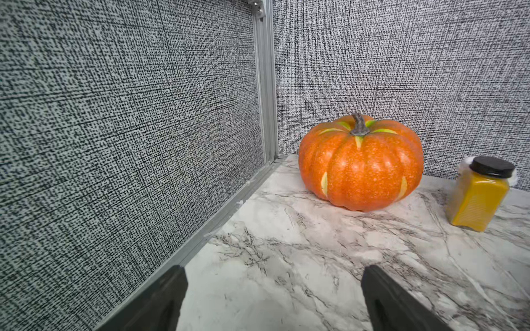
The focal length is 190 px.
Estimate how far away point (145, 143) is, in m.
0.272
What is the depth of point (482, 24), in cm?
33.2
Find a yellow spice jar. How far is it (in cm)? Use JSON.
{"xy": [479, 198], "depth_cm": 27.2}
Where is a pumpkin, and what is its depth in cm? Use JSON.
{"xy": [361, 168], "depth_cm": 28.4}
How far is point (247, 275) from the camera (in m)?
0.252
